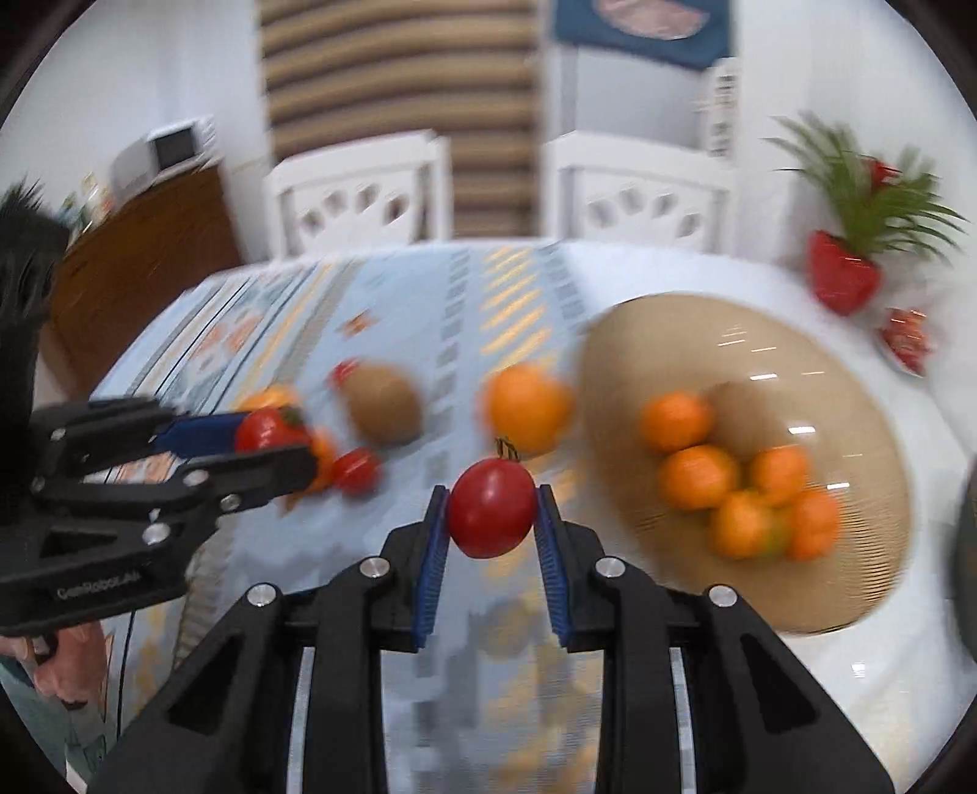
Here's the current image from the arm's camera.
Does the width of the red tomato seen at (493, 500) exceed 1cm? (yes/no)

yes

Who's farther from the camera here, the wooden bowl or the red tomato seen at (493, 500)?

the wooden bowl

